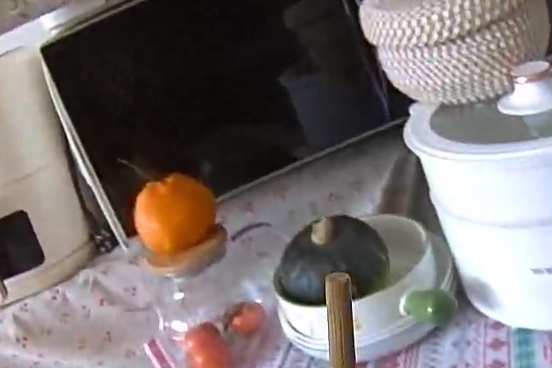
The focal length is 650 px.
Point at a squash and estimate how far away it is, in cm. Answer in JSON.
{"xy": [337, 243], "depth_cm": 58.5}
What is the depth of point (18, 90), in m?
0.702
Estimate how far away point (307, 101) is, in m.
0.733
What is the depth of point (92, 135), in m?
0.657
